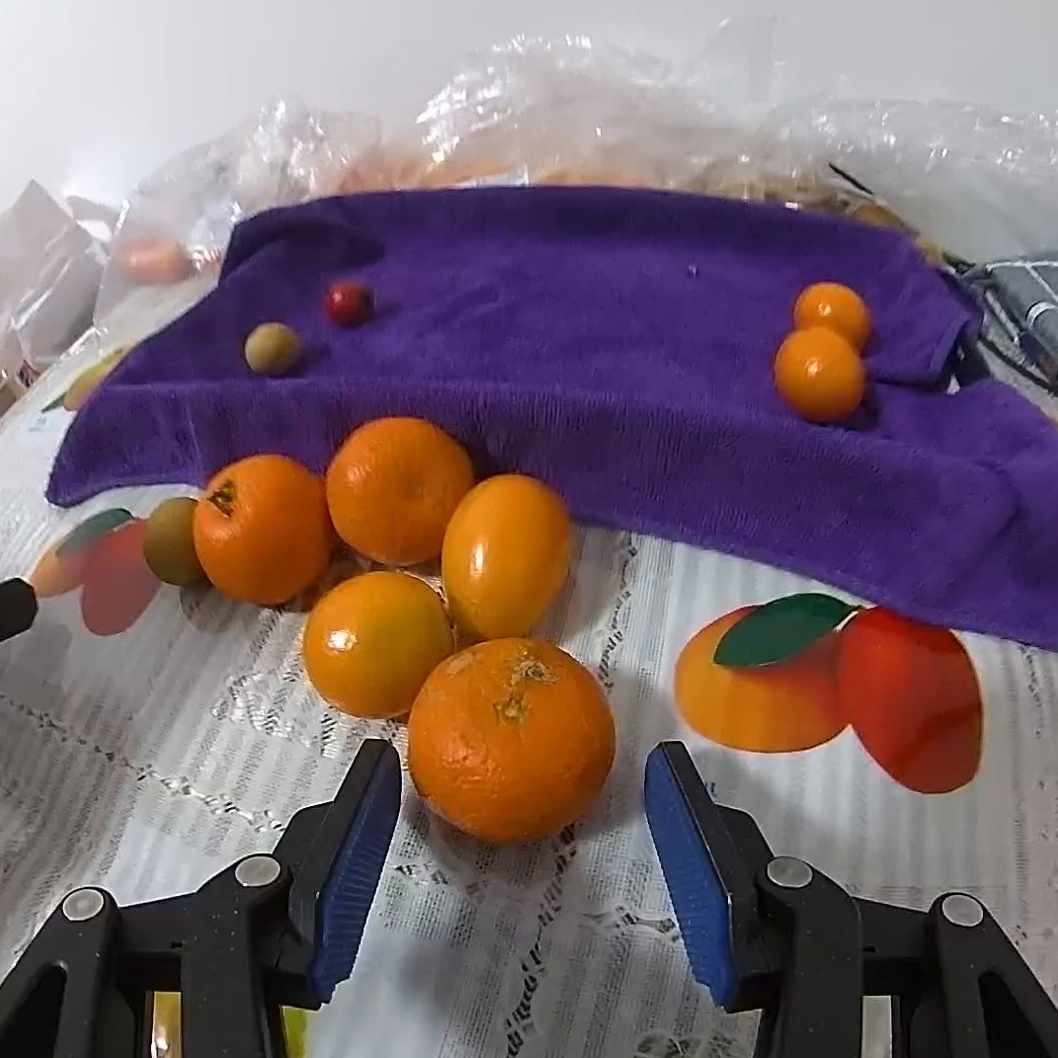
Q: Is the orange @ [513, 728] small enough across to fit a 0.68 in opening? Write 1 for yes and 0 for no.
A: 0
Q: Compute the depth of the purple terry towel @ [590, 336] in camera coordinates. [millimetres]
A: 225 mm.
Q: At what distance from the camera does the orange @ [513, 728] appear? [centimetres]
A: Looks like 10.5 cm.
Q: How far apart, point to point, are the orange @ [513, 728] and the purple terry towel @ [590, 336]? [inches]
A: approx 7.0 in
